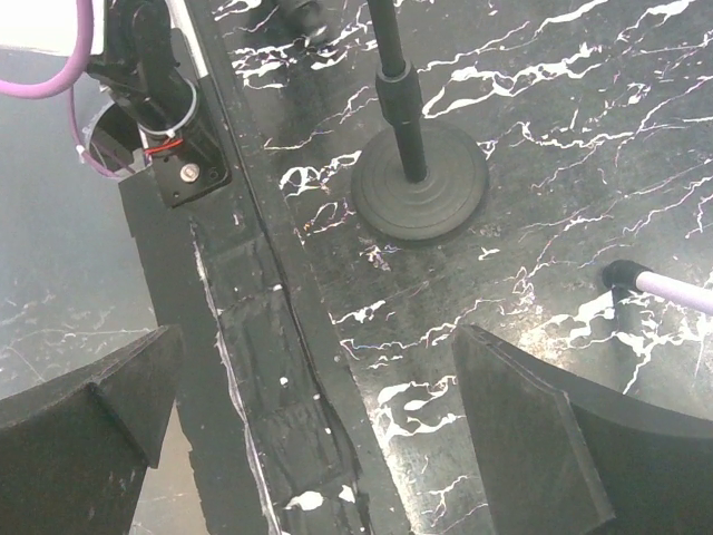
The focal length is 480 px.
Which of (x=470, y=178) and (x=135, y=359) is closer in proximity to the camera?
(x=135, y=359)

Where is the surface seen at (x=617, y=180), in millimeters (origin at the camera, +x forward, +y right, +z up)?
(371, 194, 65)

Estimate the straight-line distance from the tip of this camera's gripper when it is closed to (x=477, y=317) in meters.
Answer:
0.243

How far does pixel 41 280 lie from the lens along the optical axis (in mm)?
455

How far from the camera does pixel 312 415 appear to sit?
0.372 metres

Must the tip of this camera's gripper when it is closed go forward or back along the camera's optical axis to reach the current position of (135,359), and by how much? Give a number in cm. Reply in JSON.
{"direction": "back", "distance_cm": 4.0}

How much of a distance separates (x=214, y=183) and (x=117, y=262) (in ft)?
0.393

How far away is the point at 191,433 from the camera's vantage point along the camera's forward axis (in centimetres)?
38.4

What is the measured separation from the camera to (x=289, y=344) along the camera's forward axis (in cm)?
39.1

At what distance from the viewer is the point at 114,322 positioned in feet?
1.394

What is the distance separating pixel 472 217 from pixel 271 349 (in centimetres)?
19.2

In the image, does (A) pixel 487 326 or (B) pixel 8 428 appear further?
(A) pixel 487 326

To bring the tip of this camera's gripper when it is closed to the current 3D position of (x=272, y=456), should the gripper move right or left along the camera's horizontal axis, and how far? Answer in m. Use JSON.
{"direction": "left", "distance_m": 0.047}

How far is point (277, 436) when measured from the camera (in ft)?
1.219

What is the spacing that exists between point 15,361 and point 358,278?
0.341 meters

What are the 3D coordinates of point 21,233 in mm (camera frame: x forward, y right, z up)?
(476, -348, 35)

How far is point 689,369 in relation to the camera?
0.330m

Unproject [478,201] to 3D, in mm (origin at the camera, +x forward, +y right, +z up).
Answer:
(378, 93, 51)

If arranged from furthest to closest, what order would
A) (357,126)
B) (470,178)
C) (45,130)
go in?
(45,130) → (357,126) → (470,178)

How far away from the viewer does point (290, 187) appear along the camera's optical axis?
1.397 feet

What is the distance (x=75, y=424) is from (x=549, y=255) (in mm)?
346

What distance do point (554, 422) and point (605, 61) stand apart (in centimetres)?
39.9

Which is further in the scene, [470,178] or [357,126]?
[357,126]

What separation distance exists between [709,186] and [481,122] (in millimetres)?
167

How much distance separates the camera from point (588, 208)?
0.370 meters

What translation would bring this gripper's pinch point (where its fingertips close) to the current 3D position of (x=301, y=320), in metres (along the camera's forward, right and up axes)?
(0.246, -0.028, -0.024)

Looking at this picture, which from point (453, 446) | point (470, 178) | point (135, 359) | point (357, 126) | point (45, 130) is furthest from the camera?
point (45, 130)
